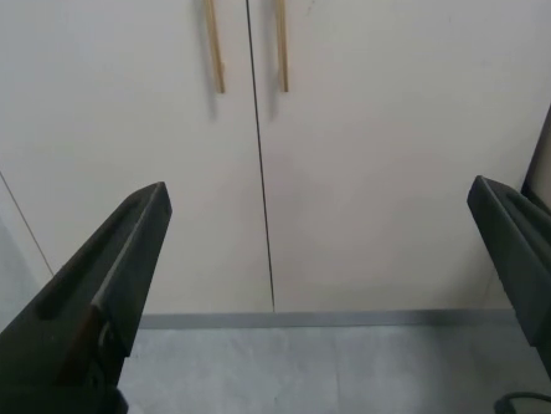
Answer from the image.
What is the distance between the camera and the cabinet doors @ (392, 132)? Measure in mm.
533 millimeters.

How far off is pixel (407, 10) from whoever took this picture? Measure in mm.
447 millimeters.

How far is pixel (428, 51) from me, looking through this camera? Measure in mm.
472 millimeters.

